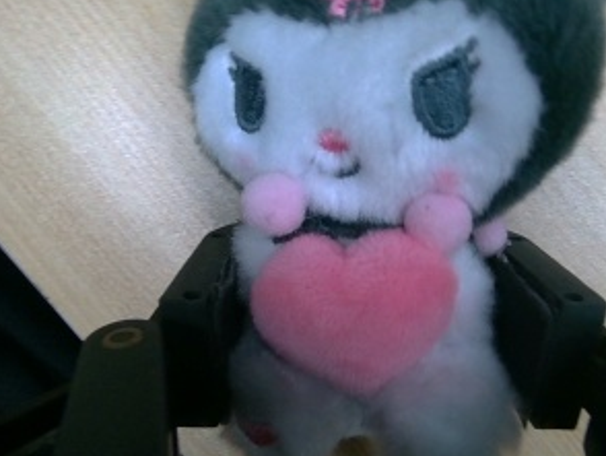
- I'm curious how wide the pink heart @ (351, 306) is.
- 3.0 cm.
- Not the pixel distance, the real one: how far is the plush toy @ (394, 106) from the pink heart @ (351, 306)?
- 3.2 cm.
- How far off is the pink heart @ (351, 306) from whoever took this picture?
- 7.2 cm.
